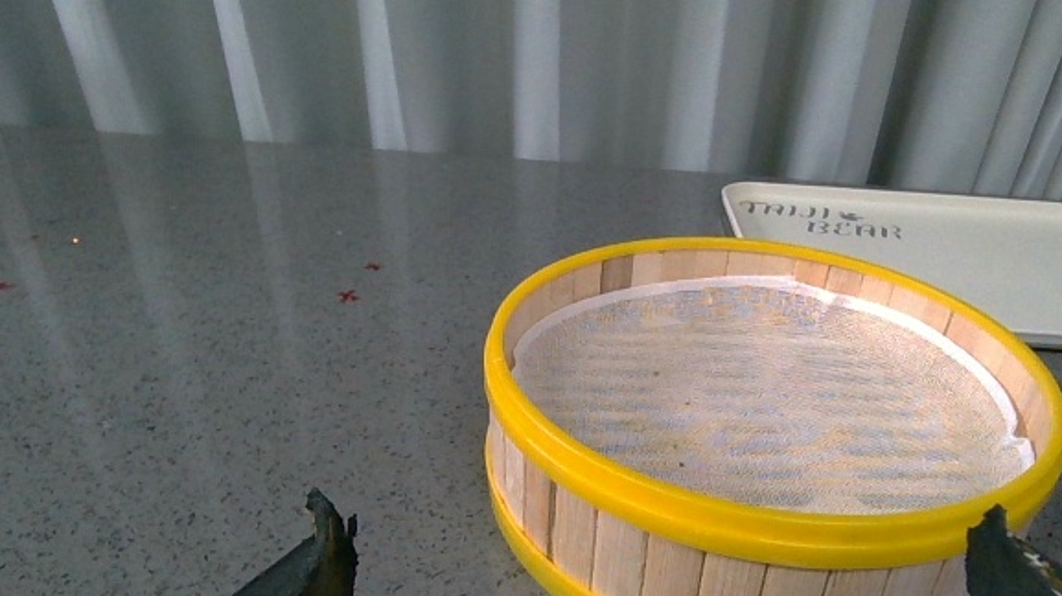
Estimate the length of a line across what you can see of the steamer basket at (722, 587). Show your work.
Real size ≈ 17.5 cm
Opposite edges: (488, 401), (1029, 521)
Size in pixels = √((1029 − 488)² + (521 − 401)²) = 554 px
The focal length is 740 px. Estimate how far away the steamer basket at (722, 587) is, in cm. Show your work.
Depth = focal length × real size / size in pixels = 740 × 17.5 / 554 = 23.4 cm
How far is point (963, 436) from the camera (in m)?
0.303
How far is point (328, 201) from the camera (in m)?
0.609
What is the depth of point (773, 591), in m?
0.211
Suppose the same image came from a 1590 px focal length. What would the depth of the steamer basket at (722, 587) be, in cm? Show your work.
Depth = focal length × real size / size in pixels = 1590 × 17.5 / 554 = 50.2 cm
